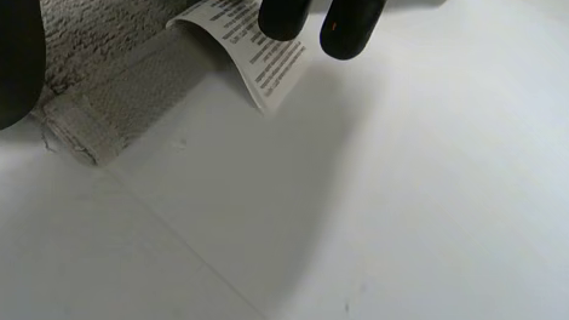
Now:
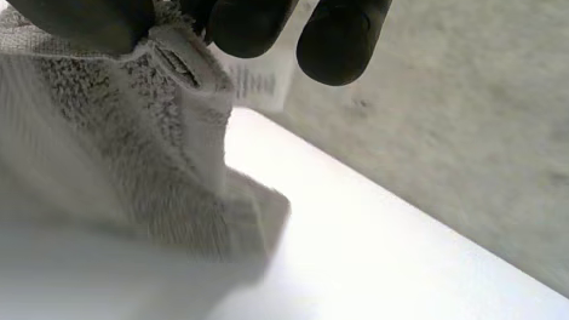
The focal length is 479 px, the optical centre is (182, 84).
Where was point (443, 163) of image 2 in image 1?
out of view
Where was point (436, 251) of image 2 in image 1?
out of view
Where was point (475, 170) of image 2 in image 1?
out of view
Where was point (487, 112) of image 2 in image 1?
out of view
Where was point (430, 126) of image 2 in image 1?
out of view
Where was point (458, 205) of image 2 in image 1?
out of view
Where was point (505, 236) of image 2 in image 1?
out of view
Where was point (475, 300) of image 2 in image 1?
out of view
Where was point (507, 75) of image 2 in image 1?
out of view
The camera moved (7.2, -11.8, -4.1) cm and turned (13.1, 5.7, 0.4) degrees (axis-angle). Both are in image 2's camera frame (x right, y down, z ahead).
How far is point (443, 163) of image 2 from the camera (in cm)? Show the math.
Match in image 1: out of view, so can't triangulate
Depth ≈ 53.2 cm
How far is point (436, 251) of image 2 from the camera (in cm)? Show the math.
Match in image 1: out of view, so can't triangulate
Depth ≈ 48.0 cm
